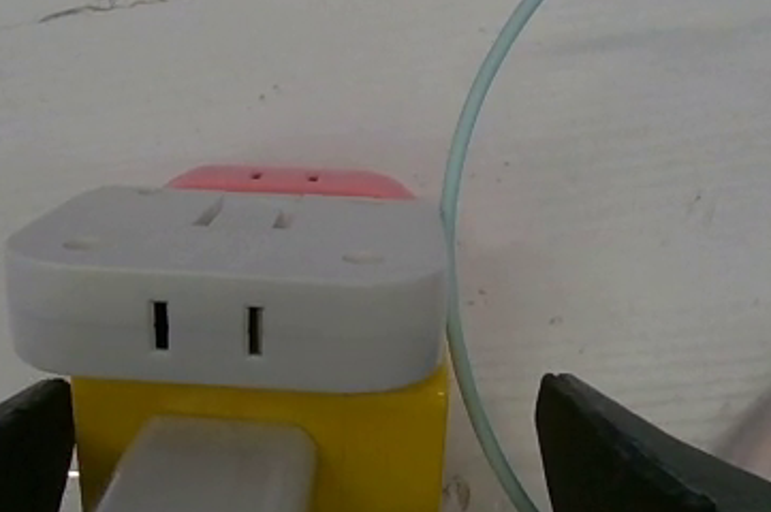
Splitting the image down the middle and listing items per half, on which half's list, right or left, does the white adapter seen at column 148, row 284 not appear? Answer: right
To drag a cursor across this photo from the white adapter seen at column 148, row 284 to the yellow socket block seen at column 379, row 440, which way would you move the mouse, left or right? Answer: right
